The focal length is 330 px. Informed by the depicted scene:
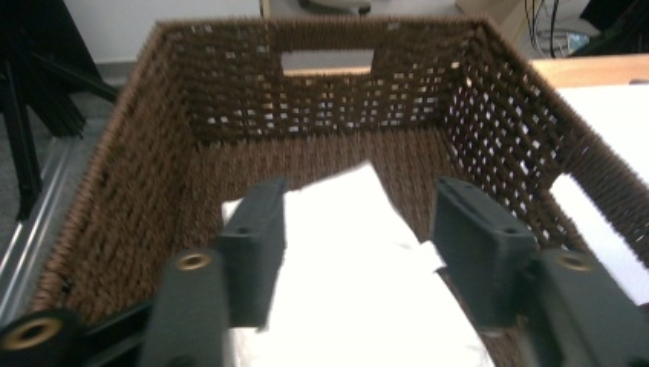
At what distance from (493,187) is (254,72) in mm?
219

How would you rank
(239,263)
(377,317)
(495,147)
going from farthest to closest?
(495,147), (377,317), (239,263)

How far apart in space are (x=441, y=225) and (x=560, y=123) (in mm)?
165

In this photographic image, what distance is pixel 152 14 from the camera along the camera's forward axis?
1163 mm

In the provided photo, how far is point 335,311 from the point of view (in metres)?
0.20

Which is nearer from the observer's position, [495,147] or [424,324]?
[424,324]

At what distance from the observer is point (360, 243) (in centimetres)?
23.4

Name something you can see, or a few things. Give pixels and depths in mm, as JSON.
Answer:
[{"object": "brown basket", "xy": [130, 199], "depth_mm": 179}]

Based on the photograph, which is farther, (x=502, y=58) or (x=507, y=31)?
(x=507, y=31)

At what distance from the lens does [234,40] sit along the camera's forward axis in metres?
0.25

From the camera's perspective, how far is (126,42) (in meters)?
1.21

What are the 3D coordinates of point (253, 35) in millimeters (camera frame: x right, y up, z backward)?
(-55, 114, -254)

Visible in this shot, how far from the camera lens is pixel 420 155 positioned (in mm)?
325

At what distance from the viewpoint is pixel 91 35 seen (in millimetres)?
1155

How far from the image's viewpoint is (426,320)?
206 millimetres

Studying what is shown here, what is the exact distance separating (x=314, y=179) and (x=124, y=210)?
15.9 centimetres

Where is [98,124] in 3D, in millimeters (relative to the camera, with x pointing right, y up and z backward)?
(-810, 212, -1181)
